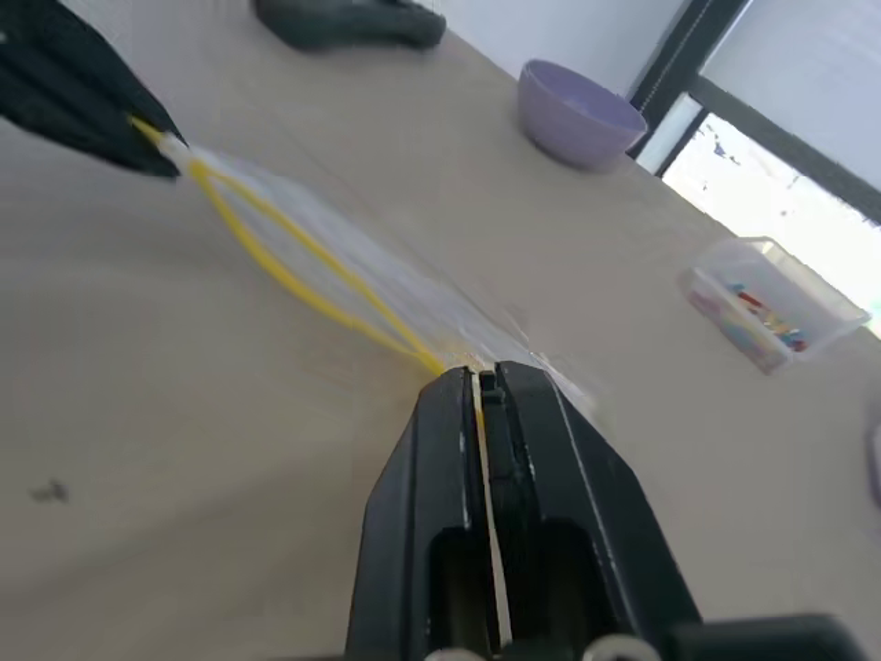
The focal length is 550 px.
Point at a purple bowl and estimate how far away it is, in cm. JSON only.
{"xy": [573, 117], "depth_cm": 42.2}
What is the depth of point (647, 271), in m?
0.42
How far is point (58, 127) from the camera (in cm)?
16.3
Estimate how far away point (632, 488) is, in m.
0.07
